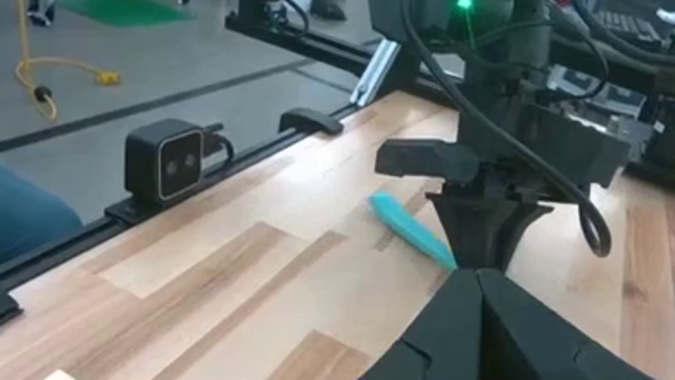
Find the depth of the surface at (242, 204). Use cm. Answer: 42.9
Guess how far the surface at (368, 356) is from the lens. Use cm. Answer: 30.9
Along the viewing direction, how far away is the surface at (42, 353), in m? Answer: 0.280
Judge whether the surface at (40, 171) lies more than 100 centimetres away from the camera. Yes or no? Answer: Yes
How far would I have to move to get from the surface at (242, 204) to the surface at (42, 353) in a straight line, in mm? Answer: 176
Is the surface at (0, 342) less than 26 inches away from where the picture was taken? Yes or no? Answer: Yes
